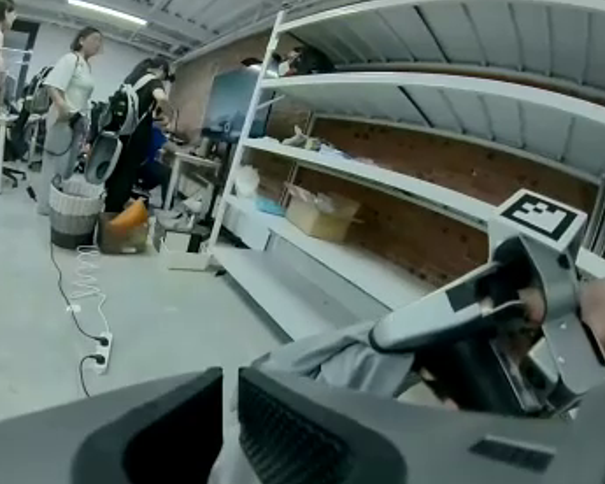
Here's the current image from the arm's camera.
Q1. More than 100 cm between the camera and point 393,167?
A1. yes

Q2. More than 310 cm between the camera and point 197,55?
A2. yes

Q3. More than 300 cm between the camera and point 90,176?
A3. no

